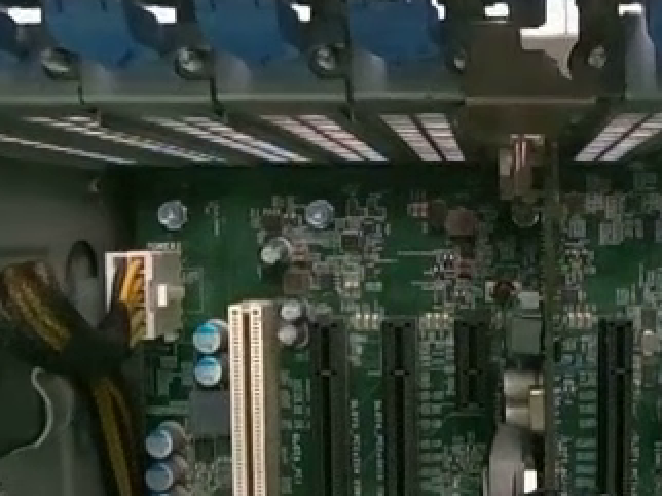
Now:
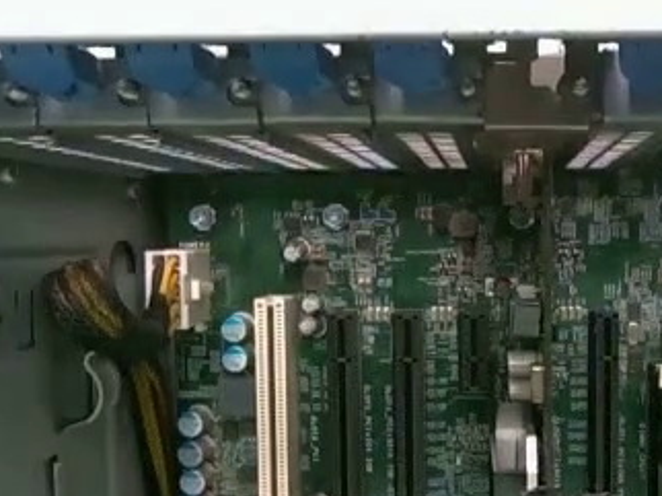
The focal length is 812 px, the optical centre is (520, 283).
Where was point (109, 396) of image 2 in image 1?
[62, 415]
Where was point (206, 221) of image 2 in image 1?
[176, 219]
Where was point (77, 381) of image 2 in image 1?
[25, 400]
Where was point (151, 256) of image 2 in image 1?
[111, 258]
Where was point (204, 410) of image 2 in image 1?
[175, 428]
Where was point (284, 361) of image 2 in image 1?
[262, 373]
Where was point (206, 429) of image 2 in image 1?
[177, 448]
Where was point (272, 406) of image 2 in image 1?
[249, 424]
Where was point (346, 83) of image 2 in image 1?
[316, 52]
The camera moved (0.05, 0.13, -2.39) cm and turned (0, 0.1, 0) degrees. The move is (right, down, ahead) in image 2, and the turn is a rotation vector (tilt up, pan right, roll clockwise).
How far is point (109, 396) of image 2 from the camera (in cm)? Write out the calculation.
Same point in image 1: (62, 415)
Lens distortion: small
Corrected for the turn = (62, 415) rotated by (0, -0.1, 0) degrees = (60, 415)
Parallax in x = 60 − 109 = -49 px
Pixels from centre = 60 − 520 = -460 px
Depth = (focal length × move right − pixels from centre × move ahead) ÷ parallax = (812 × 0.05 − (-460) × (-2.39)) ÷ (-49) = (40.6 − 1099.4) ÷ (-49) = -1058.8 ÷ (-49) = 21.6 cm
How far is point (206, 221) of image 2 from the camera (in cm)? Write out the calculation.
Same point in image 1: (176, 219)
Lens distortion: small
Corrected for the turn = (176, 219) rotated by (0, -0.1, 0) degrees = (174, 219)
Parallax in x = 174 − 206 = -32 px
Pixels from centre = 174 − 520 = -346 px
Depth = (focal length × move right − pixels from centre × move ahead) ÷ parallax = (812 × 0.05 − (-346) × (-2.39)) ÷ (-32) = (40.6 − 826.94) ÷ (-32) = -786.34 ÷ (-32) = 24.6 cm
